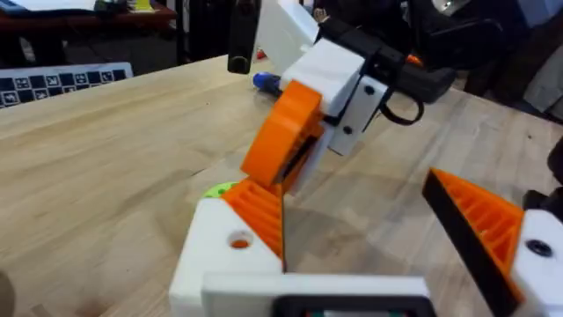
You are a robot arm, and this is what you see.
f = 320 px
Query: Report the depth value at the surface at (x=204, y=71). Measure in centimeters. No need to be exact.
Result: 72 centimeters
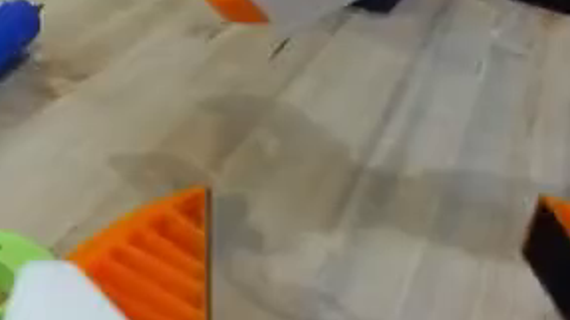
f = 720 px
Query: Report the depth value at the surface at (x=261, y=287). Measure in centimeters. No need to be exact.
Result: 41 centimeters
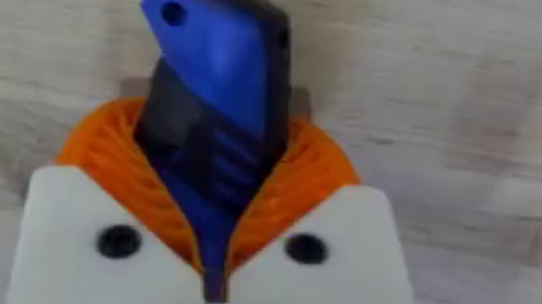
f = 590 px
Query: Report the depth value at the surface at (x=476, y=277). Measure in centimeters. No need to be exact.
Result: 24 centimeters
